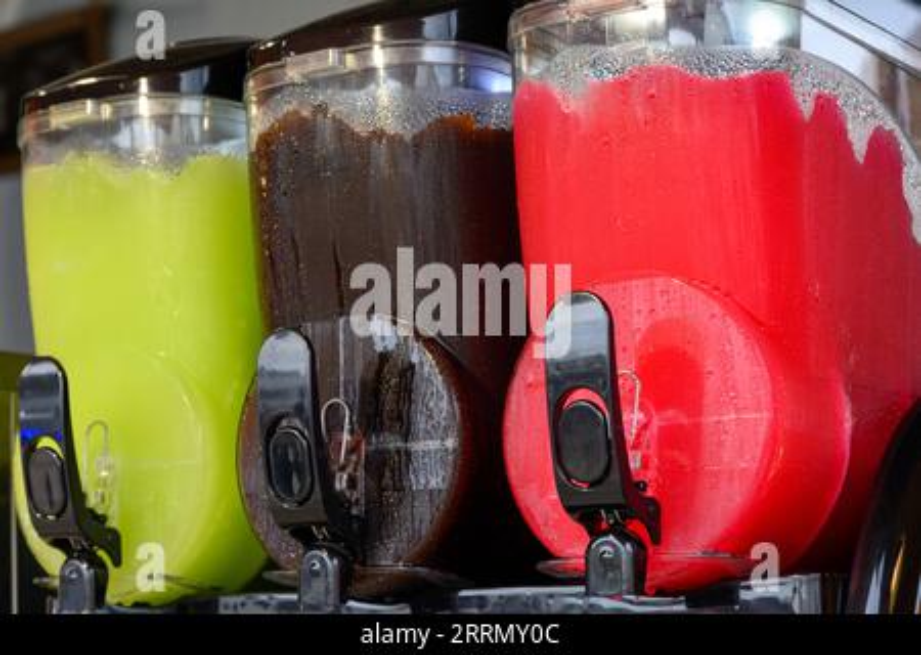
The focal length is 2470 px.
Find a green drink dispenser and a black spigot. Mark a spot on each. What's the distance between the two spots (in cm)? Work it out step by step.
Green drink dispenser: pixel (142, 322), depth ~ 176.8 cm
Black spigot: pixel (594, 445), depth ~ 143.5 cm
Difference in the image plane ~ 31.4 cm
Depth difference = 176.8 - 143.5 = 33.3 cm
Straight-line distance = sqrt(difference in the image plane**2 + depth difference**2) = sqrt(31.4**2 + 33.3**2) = 45.8 cm
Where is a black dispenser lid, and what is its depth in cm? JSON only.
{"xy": [156, 76], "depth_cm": 179.7}
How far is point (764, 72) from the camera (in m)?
1.502
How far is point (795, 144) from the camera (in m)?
1.502
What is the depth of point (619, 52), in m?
1.535
